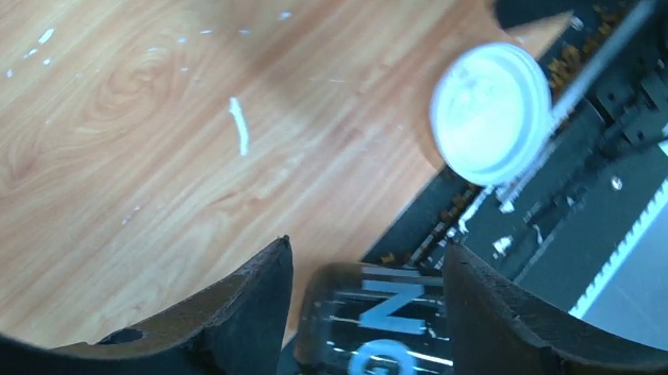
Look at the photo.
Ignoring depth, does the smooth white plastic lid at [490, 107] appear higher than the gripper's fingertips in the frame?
Yes.
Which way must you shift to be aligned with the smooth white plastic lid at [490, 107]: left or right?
Right, as far as I can tell.
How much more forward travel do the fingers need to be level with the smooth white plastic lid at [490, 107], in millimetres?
166 millimetres more.
